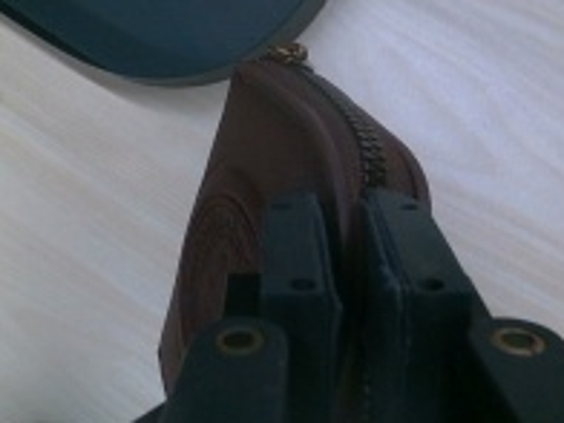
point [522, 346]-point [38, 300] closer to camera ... Point [522, 346].
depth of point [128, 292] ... 27.9 centimeters.
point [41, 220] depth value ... 28.3 centimeters.
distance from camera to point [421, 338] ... 8.0 centimeters.
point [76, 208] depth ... 28.1 centimeters.
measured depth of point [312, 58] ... 26.3 centimeters.
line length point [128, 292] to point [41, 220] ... 5.1 centimeters.
